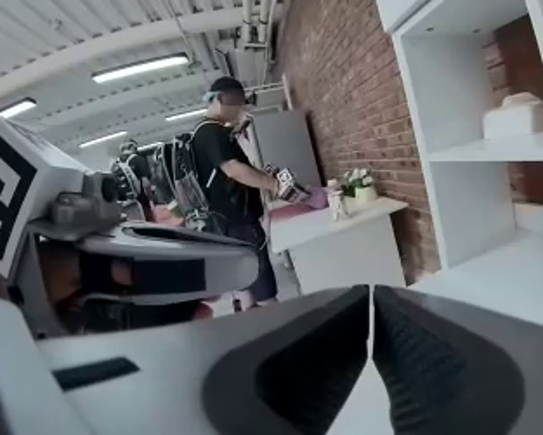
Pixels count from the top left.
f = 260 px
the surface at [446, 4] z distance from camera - 233 millimetres.
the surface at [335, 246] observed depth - 1081 millimetres.
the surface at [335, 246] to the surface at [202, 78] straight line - 3848 millimetres.
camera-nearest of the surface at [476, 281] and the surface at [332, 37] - The surface at [476, 281].
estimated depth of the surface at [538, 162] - 386 millimetres.
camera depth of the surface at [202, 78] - 3895 millimetres.
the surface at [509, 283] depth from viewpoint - 329 millimetres.
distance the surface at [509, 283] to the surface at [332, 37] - 1590 millimetres.
